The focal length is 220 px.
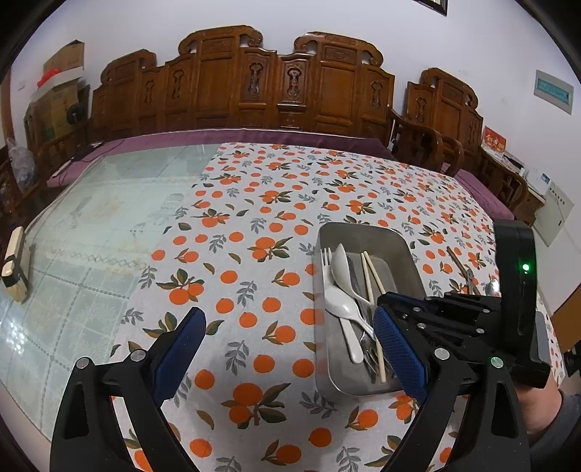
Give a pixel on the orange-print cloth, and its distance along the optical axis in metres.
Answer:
(254, 203), 0.393 metres

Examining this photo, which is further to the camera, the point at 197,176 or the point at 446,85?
the point at 446,85

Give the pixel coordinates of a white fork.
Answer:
(326, 260)

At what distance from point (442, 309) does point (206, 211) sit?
37.3 centimetres

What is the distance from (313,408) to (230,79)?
1.426 metres

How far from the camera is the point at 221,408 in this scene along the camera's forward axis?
0.163 metres

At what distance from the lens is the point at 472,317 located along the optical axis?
0.477ft

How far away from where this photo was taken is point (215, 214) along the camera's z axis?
365 millimetres

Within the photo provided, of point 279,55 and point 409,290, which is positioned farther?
point 279,55

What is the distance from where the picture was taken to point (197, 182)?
17.20 inches

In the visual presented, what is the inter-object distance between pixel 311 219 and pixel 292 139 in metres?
0.784

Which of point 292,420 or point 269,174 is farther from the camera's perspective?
point 269,174

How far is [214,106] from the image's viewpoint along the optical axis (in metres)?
1.059

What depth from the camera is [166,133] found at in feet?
3.472

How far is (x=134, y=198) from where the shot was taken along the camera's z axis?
392mm

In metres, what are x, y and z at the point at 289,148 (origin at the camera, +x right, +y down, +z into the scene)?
(-0.003, -0.289, 0.610)

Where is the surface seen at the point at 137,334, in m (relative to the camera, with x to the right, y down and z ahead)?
(-0.177, 0.101, 0.200)

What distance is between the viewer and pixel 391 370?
0.201m

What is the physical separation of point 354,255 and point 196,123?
49.81 inches
